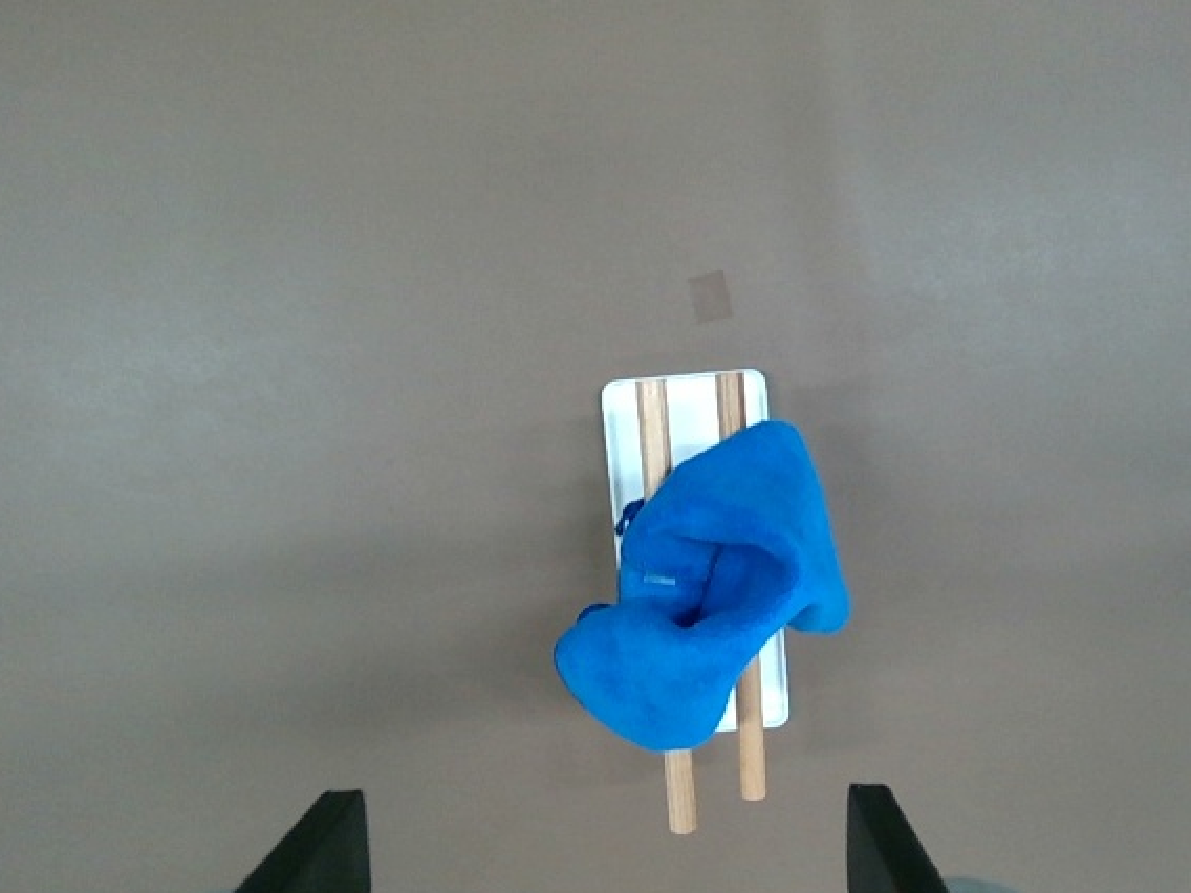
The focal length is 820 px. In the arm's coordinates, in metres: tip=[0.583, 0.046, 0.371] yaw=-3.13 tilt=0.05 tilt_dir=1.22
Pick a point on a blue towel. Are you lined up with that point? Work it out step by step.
Blue towel: at (728, 560)
Spot straight below the gripper: (649, 566)
Offset right in the image ≈ 0.037 m
Offset up in the image ≈ 0.004 m
Image right, in the arm's axes = (cos(yaw), sin(yaw)) = (cos(-3.13), sin(-3.13)) = (-1.000, -0.012)
Image up, in the arm's axes = (-sin(yaw), cos(yaw)) = (0.012, -1.000)
Move = offset right × image right + offset up × image up = 0.037 × (-1.000, -0.012) + 0.004 × (0.012, -1.000) = (-0.037, -0.004) m
Goal = tip + move = (0.583, 0.046) + (-0.037, -0.004) = (0.546, 0.042) m
Length of the move = √((-0.037)² + (-0.004)²) = 0.037 m
Lined up (within 0.02 m)? 0.037 ≥ 0.02, so no
